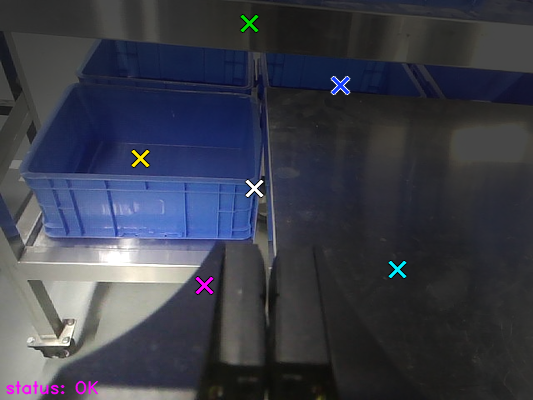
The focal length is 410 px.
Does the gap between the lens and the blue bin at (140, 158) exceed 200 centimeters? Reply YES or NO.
NO

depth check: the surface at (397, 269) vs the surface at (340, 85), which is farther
surface at (340, 85)

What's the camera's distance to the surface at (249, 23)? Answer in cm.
46.7

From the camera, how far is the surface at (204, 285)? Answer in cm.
9.5

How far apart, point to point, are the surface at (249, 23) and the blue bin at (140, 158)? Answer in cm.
62.1

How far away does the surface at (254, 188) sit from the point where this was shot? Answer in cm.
76.3

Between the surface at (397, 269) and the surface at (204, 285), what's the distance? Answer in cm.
28.1

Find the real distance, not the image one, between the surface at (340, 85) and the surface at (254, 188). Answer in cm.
54.6

